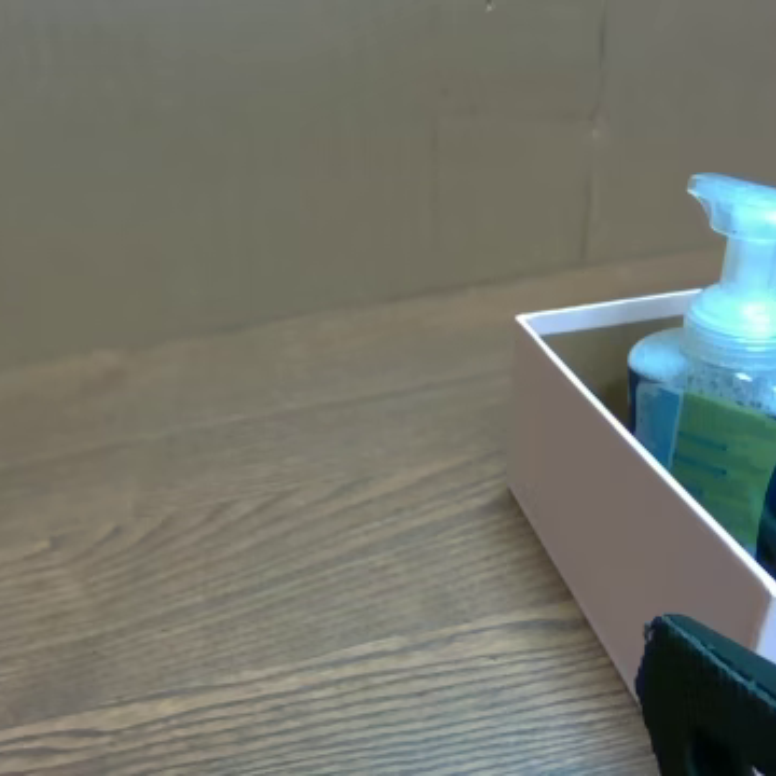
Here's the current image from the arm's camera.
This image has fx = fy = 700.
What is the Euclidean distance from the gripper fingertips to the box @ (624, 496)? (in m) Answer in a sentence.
The gap between the jaw tips and the box @ (624, 496) is about 0.194 metres.

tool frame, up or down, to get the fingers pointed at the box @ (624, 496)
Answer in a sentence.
In the gripper frame, the vertical direction toward the box @ (624, 496) is down.

